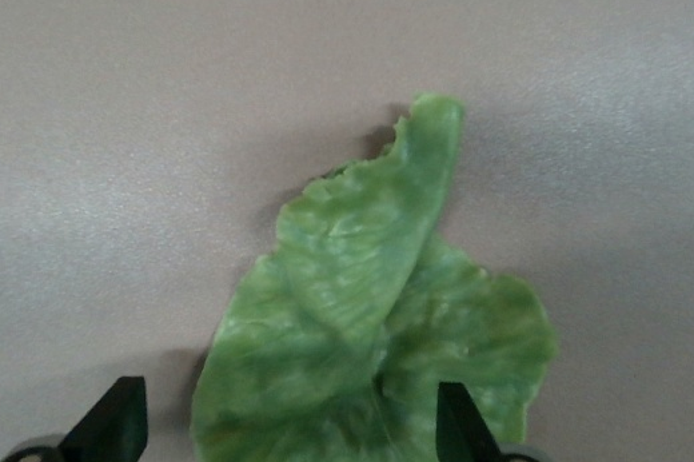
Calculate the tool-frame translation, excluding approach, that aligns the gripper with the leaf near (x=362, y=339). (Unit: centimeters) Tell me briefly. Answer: 2.2 cm right and 2.3 cm up.
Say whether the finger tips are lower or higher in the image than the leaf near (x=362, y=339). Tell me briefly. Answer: The finger tips are lower in the image.
